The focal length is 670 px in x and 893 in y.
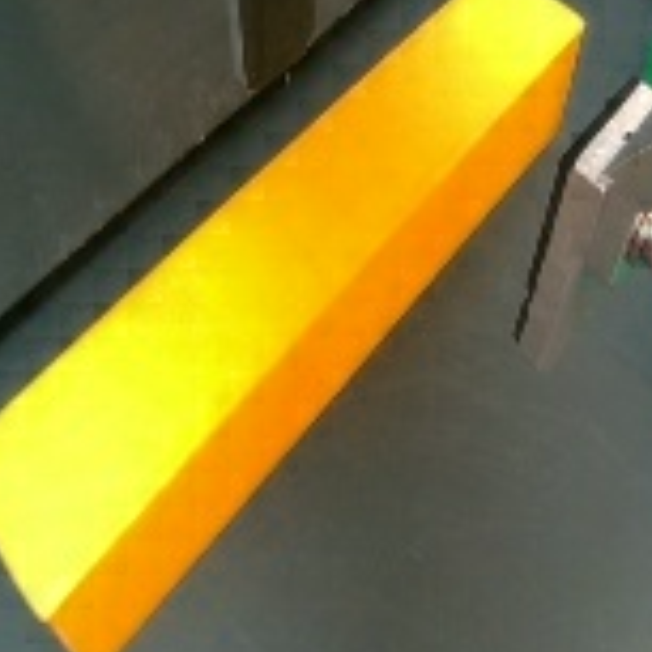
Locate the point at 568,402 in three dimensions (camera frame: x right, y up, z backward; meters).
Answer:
(0.071, -0.017, -0.191)

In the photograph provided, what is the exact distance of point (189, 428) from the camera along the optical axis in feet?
0.485

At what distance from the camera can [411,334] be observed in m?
0.202

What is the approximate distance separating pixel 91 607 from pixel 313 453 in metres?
0.065

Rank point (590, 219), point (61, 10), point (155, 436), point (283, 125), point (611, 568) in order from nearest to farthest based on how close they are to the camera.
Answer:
point (590, 219)
point (155, 436)
point (611, 568)
point (61, 10)
point (283, 125)

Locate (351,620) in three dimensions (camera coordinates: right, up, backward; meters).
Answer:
(0.006, -0.054, -0.166)

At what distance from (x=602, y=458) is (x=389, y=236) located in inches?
3.03

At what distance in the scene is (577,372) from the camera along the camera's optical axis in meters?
0.196

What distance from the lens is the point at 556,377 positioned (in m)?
0.195

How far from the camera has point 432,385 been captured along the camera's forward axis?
19.4 cm

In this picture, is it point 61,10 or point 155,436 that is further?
point 61,10

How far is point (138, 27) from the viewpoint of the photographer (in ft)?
0.697

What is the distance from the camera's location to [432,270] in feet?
0.679

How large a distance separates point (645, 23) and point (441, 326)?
0.149 m

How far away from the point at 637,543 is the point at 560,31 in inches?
4.66

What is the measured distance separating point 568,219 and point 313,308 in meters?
0.066

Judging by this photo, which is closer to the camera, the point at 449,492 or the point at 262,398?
the point at 262,398

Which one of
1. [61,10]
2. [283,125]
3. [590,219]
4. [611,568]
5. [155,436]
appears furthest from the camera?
[283,125]

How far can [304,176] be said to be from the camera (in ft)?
0.589

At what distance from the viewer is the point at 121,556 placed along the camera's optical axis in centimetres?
14.2

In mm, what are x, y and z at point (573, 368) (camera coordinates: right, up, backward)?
(74, -10, -196)

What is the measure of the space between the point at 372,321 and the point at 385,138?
0.039 metres
